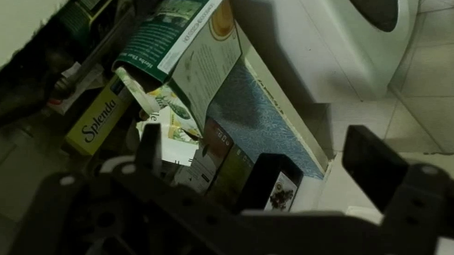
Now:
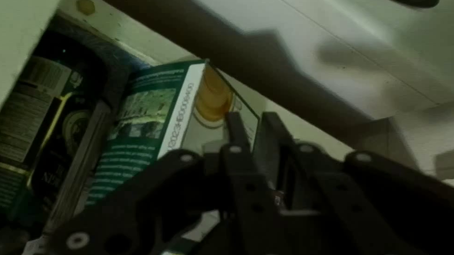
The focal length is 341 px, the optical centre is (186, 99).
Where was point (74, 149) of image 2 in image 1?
[118, 19]
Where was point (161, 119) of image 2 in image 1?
[187, 17]
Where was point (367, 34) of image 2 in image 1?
[334, 28]
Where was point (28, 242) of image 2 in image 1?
[75, 62]
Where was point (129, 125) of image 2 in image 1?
[163, 15]
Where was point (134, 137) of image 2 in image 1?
[166, 22]
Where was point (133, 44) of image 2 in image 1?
out of view
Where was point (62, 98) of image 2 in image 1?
out of view
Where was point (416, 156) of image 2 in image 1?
[334, 140]
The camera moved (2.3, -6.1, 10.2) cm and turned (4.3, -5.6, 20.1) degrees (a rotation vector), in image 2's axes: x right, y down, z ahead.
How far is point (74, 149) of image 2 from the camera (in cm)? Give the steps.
Same point in image 1: (118, 19)
Lens distortion: small
Corrected for the turn = (118, 19) rotated by (-4.3, 5.6, -20.1) degrees = (134, 68)
Disparity in y = 68 - 149 = -81 px
Pixels from centre = 68 - 99 = -31 px
Depth = (focal length * move down - pixels from centre * move ahead) / disparity = (341 * (-6.1) - (-31) * 10.2) / (-81) = (-2080.1 - (-316.2)) / (-81) = -1763.9 / (-81) = 21.8 cm
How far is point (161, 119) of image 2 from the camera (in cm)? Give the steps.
Same point in image 1: (187, 17)
Lens distortion: small
Corrected for the turn = (187, 17) rotated by (-4.3, 5.6, -20.1) degrees = (196, 42)
Disparity in y = 42 - 119 = -77 px
Pixels from centre = 42 - 99 = -57 px
Depth = (focal length * move down - pixels from centre * move ahead) / disparity = (341 * (-6.1) - (-57) * 10.2) / (-77) = (-2080.1 - (-581.4)) / (-77) = -1498.7 / (-77) = 19.5 cm
